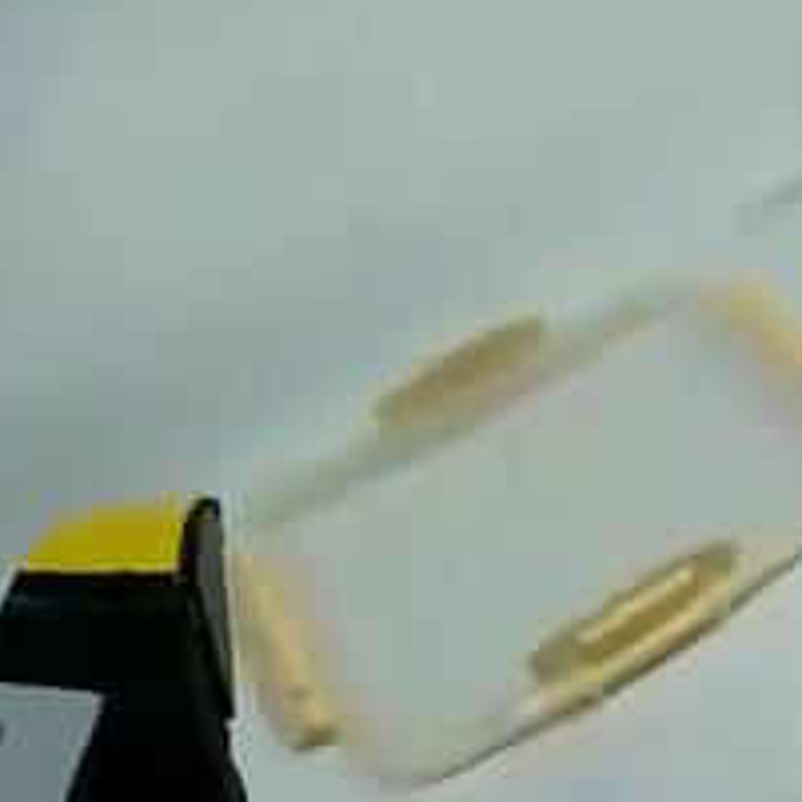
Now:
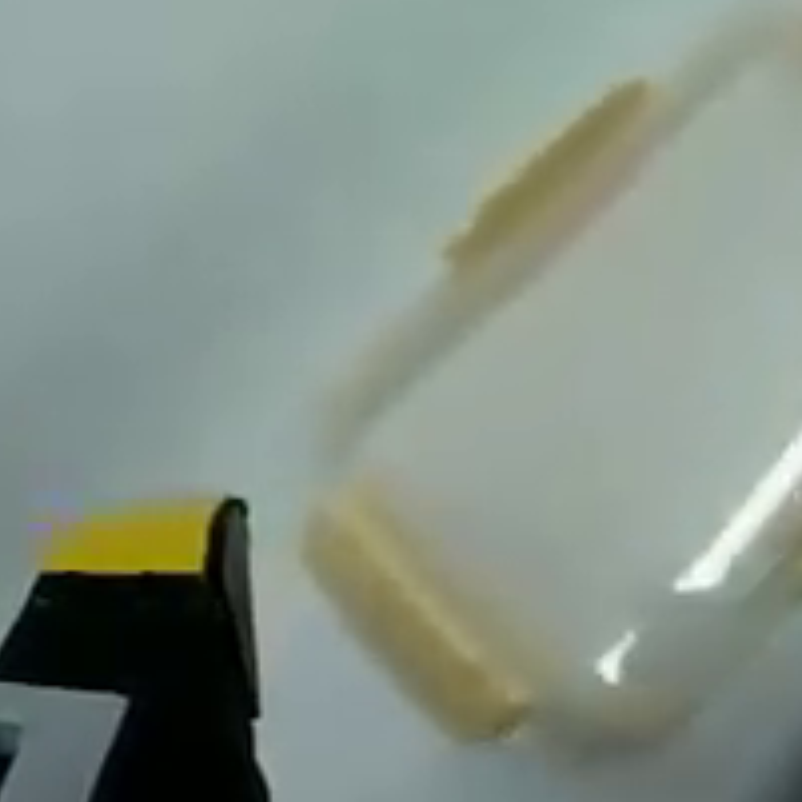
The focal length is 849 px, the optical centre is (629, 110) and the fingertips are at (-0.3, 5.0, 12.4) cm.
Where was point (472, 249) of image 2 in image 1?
[399, 411]
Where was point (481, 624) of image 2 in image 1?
[321, 664]
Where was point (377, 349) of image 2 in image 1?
[315, 463]
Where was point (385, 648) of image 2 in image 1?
[255, 662]
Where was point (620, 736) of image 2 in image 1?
[413, 773]
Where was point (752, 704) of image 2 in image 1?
[507, 776]
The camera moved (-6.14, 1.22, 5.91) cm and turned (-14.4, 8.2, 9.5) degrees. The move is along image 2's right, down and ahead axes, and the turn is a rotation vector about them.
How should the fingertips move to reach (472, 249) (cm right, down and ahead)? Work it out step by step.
Same point in image 1: (399, 411)
Lens distortion: noticeable, but triangulation still works here
Corrected for the turn = (399, 411) rotated by (14.4, -8.2, -9.5) degrees = (317, 237)
Shift in x = 317 - 472 = -155 px
Pixels from centre = 317 - 629 = -312 px
Depth = (focal length × move right - pixels from centre × move ahead) / shift = (849 × (-6.14) - (-312) × 5.91) / (-155) = (-5212.86 - (-1843.92)) / (-155) = -3368.94 / (-155) = 21.7 cm
Right of the camera = (x - centre x) × depth / focal length = (472 - 629) × 21.7 / 849 = -4.0 cm
Down from the camera = (y - centre y) × depth / focal length = (249 - 110) × 21.7 / 849 = 3.6 cm
From the fingertips = (right, down, depth) - fingertips = (-4.0, 3.6, 21.7) - (-0.3, 5.0, 12.4) = (-3.7, -1.4, 9.3) cm
Between the fingers? no
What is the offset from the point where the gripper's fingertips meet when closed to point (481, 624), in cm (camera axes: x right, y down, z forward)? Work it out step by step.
Same point in image 1: (321, 664)
Lens distortion: too large to triangulate
Depth by eye ≈ 15.9 cm
Right of the camera ≈ -3.2 cm
Down from the camera ≈ 11.3 cm
From the fingertips = (right, down, depth) - fingertips = (-3.2, 11.3, 15.9) - (-0.3, 5.0, 12.4) = (-2.9, 6.3, 3.5) cm
Between the fingers? no
